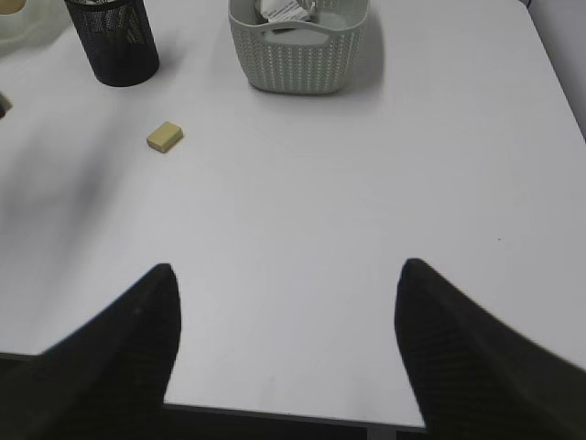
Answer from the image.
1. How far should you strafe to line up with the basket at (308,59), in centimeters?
right: 2.6
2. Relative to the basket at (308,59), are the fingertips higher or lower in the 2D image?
lower
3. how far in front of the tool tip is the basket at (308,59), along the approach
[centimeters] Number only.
39.0
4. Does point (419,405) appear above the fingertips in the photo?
no
